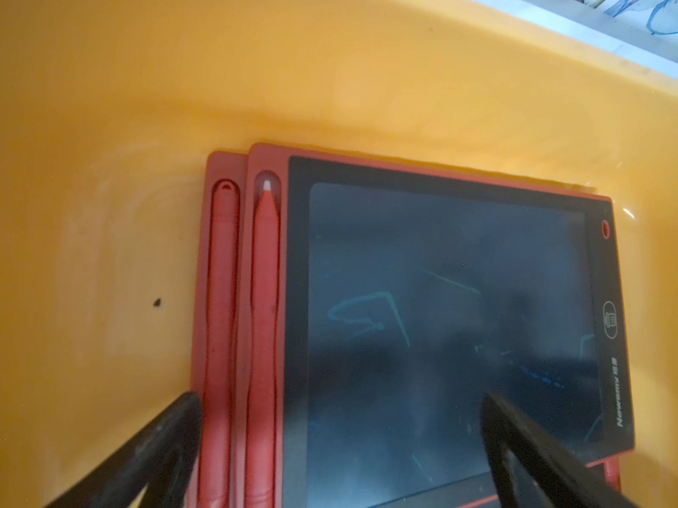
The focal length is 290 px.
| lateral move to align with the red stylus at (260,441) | 0.03 m left |
